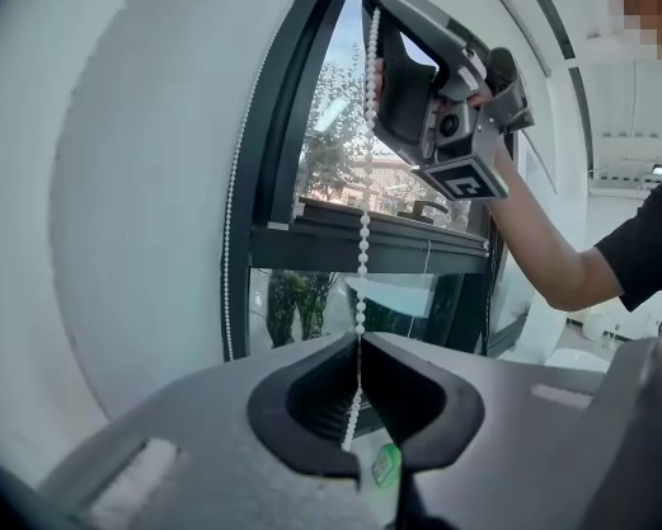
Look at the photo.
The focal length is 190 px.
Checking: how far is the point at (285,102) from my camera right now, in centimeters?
23.3 cm or so.

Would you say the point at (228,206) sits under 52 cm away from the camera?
Yes

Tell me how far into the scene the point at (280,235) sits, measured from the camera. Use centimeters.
I'd say 29.5 cm.

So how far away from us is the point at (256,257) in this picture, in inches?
11.5 in.

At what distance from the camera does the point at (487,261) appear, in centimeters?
Approximately 53.1 cm.

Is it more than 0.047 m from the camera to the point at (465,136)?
Yes

